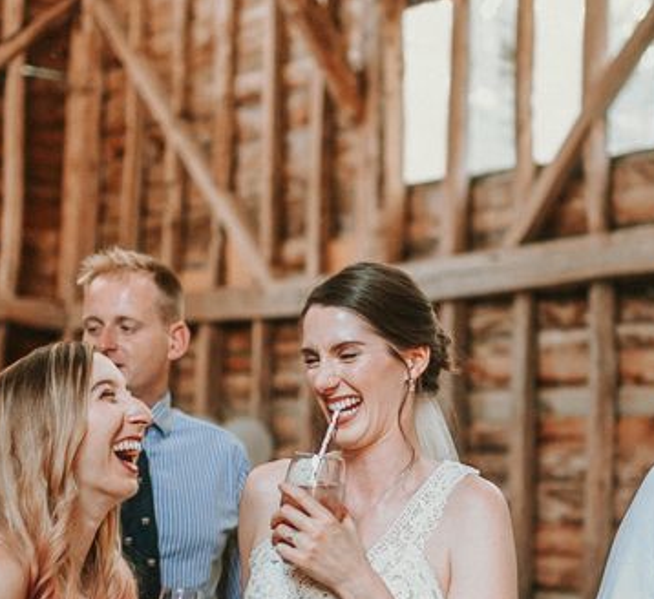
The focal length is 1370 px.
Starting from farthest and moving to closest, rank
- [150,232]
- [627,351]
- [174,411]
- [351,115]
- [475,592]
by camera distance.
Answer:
[150,232], [351,115], [627,351], [174,411], [475,592]

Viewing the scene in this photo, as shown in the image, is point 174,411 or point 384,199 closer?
point 174,411

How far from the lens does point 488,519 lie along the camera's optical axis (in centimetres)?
254

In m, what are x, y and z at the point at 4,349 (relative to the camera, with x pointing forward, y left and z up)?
(9.21, 2.19, -0.34)

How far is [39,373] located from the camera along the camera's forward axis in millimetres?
2518

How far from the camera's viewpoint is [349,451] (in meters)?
2.79

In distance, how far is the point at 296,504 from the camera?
7.84 feet

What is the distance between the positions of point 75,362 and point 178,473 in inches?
42.4

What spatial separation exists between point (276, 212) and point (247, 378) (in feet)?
3.49

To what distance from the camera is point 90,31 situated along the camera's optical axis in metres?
9.77

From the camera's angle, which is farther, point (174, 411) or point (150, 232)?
point (150, 232)

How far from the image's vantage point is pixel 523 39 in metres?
7.20

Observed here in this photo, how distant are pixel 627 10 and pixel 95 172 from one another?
4247 mm

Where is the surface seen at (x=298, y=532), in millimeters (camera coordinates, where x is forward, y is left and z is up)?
(2379, 50, -408)

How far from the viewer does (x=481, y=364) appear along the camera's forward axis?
7271 millimetres

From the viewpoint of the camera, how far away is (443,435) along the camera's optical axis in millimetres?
2888

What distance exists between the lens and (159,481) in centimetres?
352

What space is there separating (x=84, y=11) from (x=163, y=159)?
1.32m

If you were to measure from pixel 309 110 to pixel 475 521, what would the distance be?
19.8ft

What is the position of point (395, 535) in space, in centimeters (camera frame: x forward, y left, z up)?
(256, -13, -45)

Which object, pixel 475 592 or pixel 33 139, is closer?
pixel 475 592

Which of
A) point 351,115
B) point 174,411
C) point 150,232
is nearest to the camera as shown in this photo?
point 174,411

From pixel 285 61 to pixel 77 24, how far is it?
2.03 m
